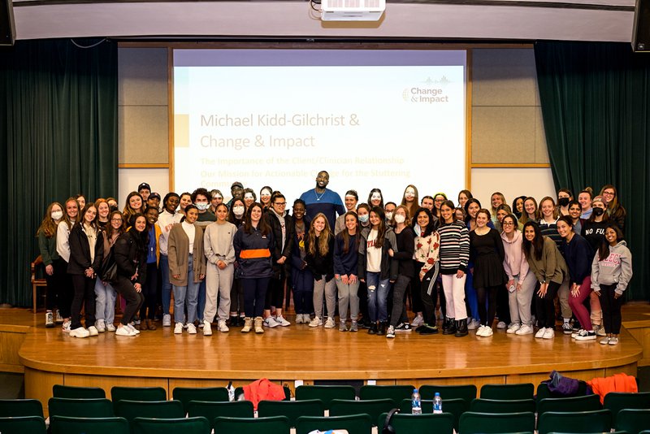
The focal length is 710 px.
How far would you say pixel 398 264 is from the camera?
7.62 m

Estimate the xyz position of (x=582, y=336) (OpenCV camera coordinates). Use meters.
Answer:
(2.74, 1.28, 7.52)

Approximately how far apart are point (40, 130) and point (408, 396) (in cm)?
732

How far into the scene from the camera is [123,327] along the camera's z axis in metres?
7.69

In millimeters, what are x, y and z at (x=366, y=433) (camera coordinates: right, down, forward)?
(246, 1274, 4156)

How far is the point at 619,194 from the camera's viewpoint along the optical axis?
1052 cm

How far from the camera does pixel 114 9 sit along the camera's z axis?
859 centimetres

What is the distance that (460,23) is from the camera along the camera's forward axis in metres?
9.10

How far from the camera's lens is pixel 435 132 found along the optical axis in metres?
10.6

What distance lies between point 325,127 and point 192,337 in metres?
4.14

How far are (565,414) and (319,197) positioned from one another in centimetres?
488

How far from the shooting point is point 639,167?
10.6m

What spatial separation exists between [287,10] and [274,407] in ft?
17.9

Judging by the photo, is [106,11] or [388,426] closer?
[388,426]

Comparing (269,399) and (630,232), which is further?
(630,232)

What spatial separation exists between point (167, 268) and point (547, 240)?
4.17 m

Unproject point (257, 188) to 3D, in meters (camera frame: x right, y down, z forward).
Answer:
(-0.99, -0.42, 10.40)

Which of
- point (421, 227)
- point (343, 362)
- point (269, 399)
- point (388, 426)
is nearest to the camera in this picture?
point (388, 426)

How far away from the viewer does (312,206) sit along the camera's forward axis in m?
8.67

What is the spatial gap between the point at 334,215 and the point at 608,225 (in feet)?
10.2

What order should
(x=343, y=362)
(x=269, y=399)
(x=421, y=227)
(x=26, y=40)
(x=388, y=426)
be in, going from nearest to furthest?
1. (x=388, y=426)
2. (x=269, y=399)
3. (x=343, y=362)
4. (x=421, y=227)
5. (x=26, y=40)

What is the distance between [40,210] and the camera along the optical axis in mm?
10156

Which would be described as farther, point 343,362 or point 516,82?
point 516,82
